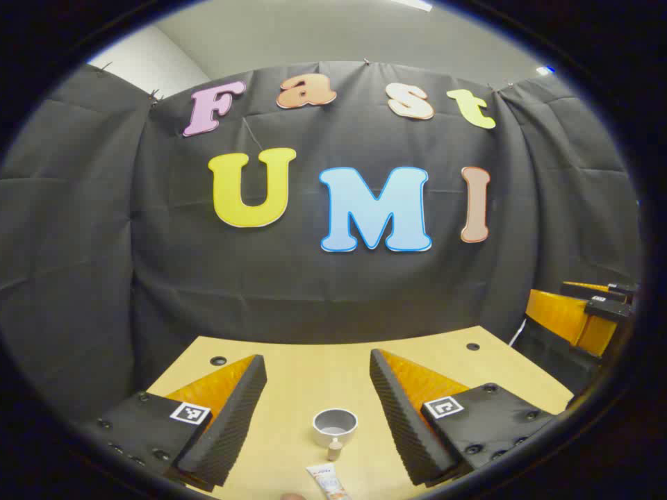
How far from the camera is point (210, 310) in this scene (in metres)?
0.762

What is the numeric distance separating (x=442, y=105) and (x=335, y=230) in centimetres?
88.9

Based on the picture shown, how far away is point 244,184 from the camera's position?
29.72 inches

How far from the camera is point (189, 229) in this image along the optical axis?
0.749m

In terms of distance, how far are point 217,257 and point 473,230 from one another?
1019 millimetres

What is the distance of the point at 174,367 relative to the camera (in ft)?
1.614

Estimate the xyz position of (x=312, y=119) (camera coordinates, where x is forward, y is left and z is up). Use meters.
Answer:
(0.763, 0.074, 0.613)

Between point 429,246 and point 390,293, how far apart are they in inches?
9.82

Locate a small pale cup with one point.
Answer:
(335, 425)

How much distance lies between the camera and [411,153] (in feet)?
2.571

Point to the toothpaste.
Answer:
(330, 479)

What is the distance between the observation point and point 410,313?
31.25 inches

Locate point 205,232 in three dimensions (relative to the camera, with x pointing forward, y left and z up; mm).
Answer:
(753, 496, 80)

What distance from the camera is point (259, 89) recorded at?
0.746m

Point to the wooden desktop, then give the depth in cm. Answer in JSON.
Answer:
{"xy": [299, 375], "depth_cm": 57.2}

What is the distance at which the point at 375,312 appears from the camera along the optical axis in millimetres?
787

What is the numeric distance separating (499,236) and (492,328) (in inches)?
19.79
